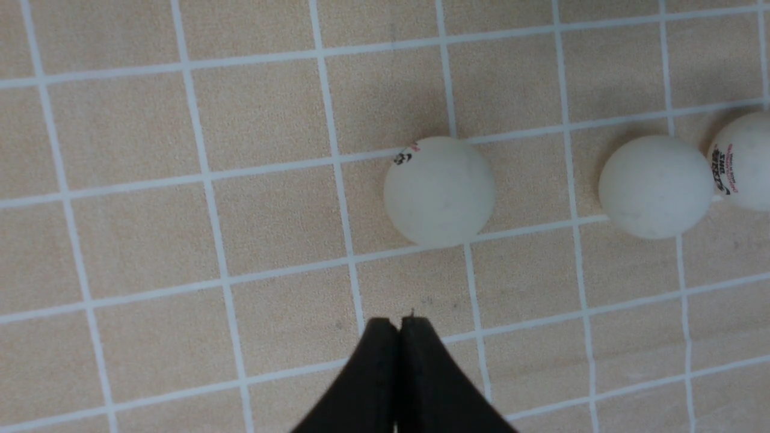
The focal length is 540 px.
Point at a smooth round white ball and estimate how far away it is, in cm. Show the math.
Position in the image: (440, 179)
Edges: (384, 192), (495, 192)
Size in the image = 495 − 384 = 111 px
Actual size ≈ 3.8 cm
Distance = focal length × actual size ÷ size in the image = 540 × 3.8 ÷ 111 = 18.5 cm
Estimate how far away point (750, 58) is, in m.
0.234
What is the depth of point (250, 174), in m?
0.199
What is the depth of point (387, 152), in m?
0.208
